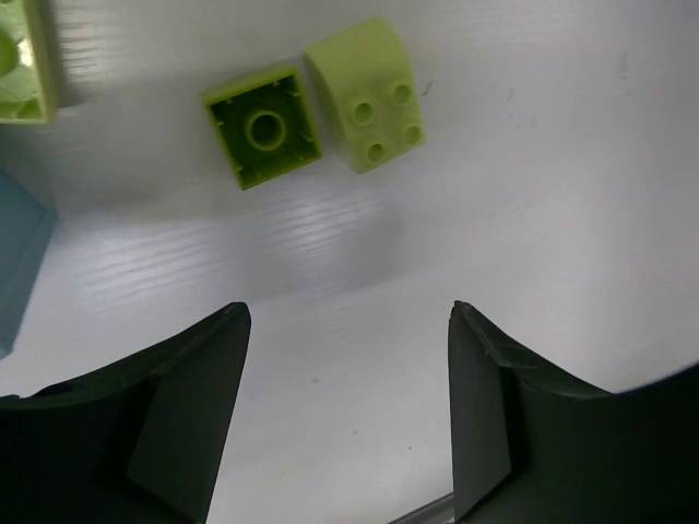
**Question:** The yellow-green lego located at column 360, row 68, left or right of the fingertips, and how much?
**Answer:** About 0.9 centimeters right, I think.

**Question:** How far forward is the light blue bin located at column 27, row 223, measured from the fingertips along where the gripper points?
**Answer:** Estimated 1.1 centimeters.

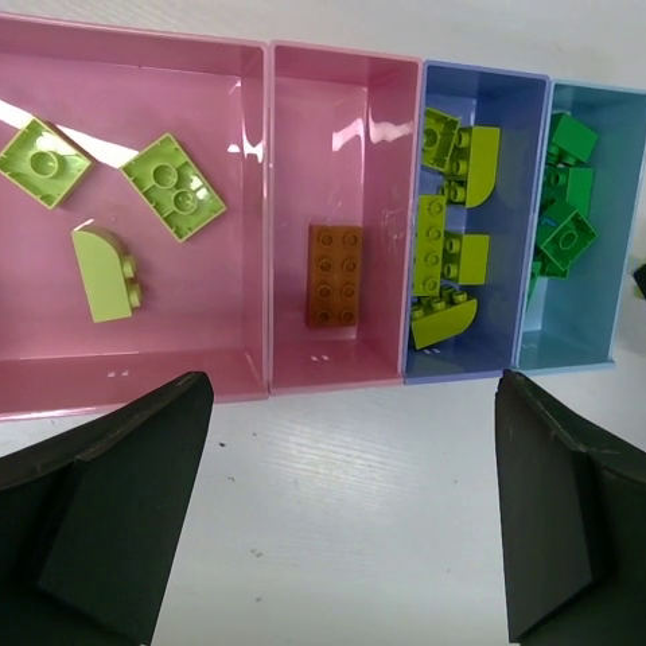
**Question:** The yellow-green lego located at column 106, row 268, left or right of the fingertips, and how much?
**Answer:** About 12.0 centimeters left, I think.

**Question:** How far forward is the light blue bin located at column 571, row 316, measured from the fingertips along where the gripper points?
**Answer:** Estimated 15.8 centimeters.

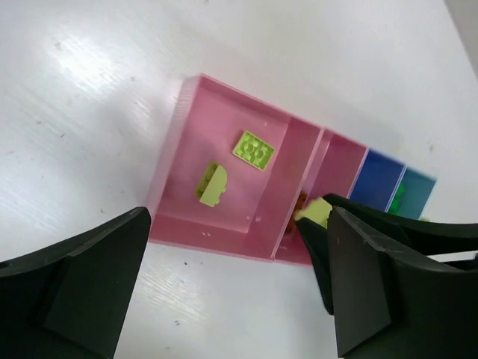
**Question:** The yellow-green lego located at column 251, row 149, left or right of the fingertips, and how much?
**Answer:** About 1.9 centimeters right, I think.

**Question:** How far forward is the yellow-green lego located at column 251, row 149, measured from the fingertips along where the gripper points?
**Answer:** Estimated 17.3 centimeters.

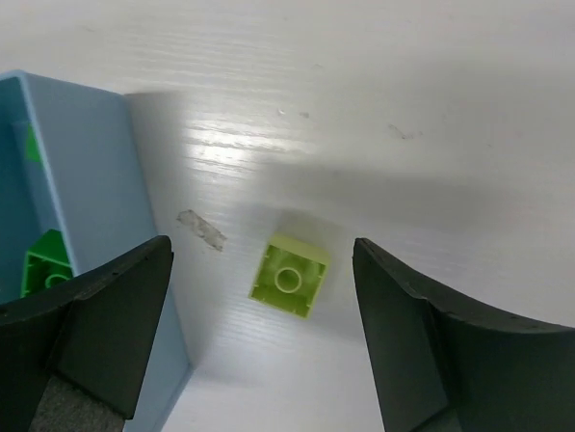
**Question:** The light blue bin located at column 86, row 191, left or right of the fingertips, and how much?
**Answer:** About 7.3 centimeters left, I think.

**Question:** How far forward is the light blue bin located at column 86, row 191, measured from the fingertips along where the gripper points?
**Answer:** Estimated 2.0 centimeters.

